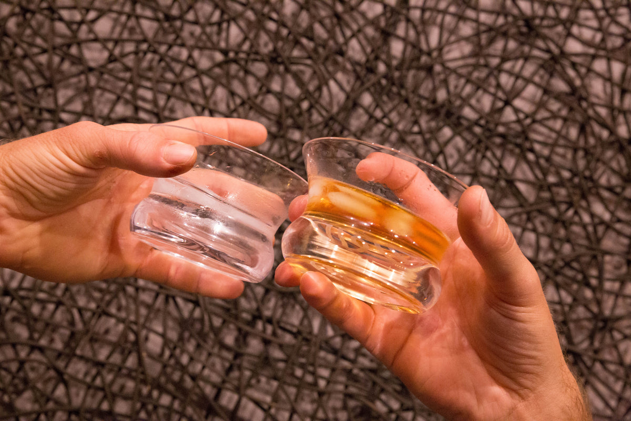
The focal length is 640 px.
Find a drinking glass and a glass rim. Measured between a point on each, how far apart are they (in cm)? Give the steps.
Drinking glass: pixel (375, 222), depth ≈ 33.7 cm
Glass rim: pixel (390, 150), depth ≈ 32.6 cm
Gap across the image ≈ 3.8 cm
Depth gap = 33.7 - 32.6 = 1.1 cm
Distance = √(gap across the image² + depth gap²) = √(3.8² + 1.1²) = 4.0 cm
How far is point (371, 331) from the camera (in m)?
0.408
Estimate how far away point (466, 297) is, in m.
0.394
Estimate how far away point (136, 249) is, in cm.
45.0
